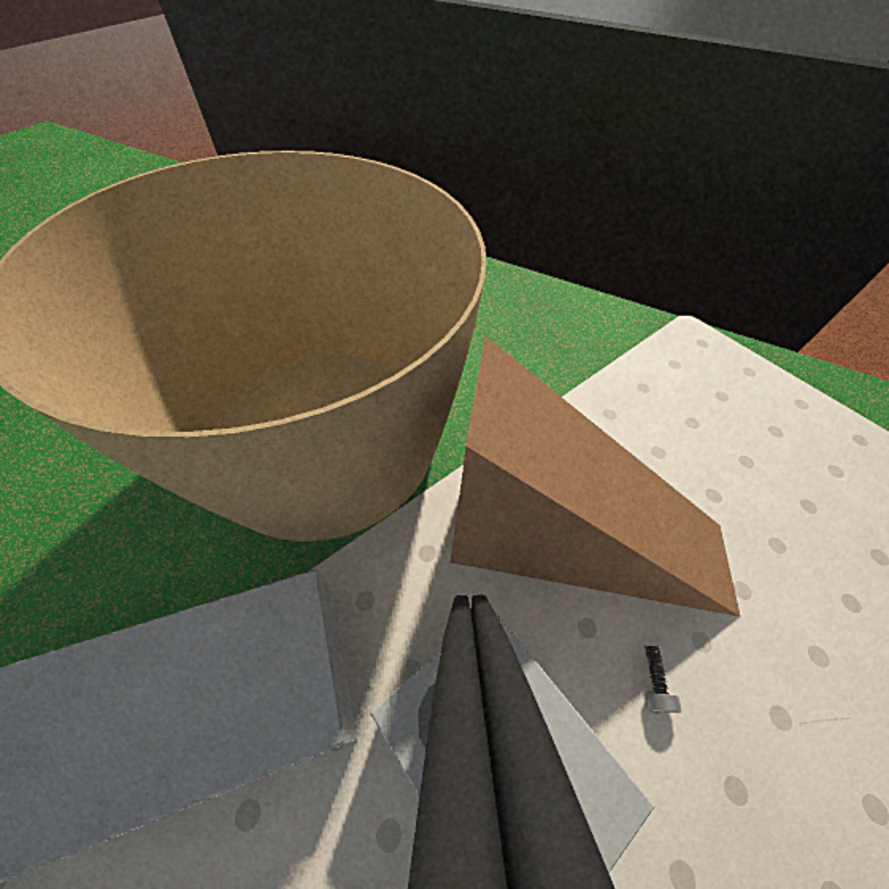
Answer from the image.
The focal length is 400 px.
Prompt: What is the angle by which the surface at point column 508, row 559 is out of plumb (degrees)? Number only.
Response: 0

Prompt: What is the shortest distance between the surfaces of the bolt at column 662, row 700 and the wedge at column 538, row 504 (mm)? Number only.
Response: 20

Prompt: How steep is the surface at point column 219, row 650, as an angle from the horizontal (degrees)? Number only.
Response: 0

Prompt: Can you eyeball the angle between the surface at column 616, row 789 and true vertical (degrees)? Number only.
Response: 90

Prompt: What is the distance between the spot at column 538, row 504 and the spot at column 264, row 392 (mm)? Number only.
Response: 183

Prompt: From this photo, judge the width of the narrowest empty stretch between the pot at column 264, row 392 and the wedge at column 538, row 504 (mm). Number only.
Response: 5

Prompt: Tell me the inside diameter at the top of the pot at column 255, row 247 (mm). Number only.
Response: 152

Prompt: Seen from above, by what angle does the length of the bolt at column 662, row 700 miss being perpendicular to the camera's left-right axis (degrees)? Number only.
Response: 1

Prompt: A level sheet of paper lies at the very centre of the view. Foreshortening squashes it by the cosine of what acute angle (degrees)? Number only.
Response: 34

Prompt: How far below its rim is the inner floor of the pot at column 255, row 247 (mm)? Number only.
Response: 106

